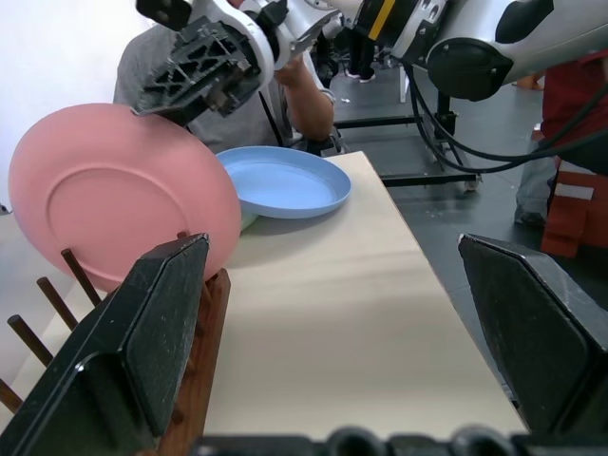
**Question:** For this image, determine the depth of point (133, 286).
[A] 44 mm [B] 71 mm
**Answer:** B

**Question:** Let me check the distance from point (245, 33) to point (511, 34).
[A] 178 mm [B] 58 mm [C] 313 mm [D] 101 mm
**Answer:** A

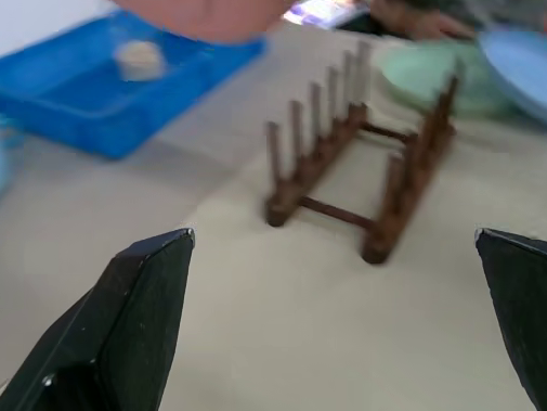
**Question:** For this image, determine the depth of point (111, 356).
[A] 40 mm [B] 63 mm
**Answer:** B

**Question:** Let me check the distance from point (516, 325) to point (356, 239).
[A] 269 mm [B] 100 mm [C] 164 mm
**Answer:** A

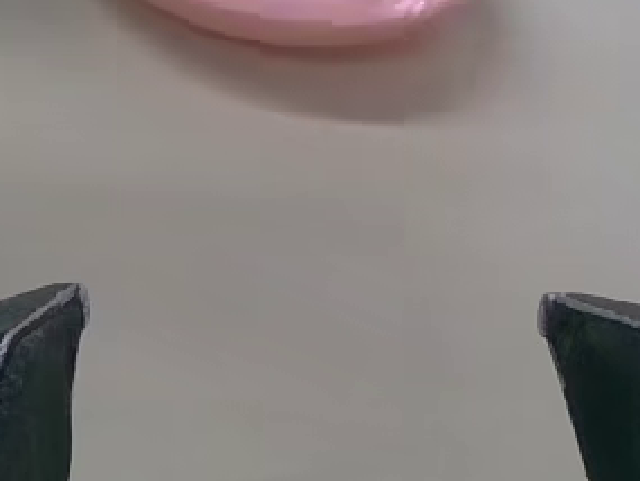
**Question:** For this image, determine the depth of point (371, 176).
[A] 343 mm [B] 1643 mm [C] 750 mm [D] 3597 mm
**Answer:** A

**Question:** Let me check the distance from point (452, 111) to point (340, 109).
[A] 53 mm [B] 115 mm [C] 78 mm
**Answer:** A

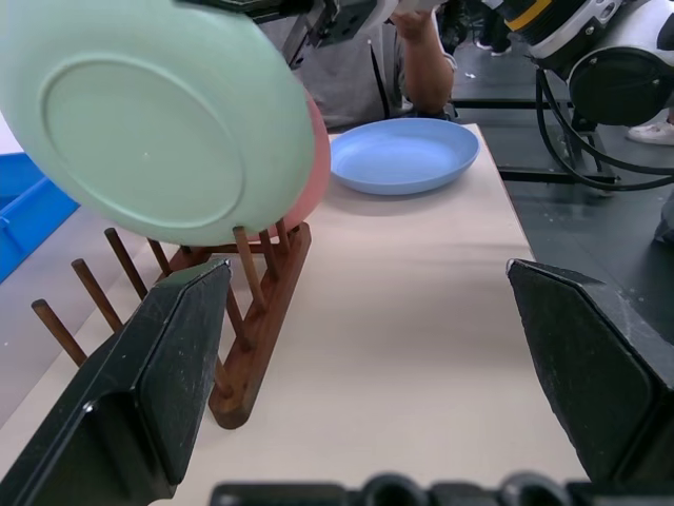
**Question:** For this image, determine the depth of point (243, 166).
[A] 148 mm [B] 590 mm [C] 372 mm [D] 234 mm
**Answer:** D

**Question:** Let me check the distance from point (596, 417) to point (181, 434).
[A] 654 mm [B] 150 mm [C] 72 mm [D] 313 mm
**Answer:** C

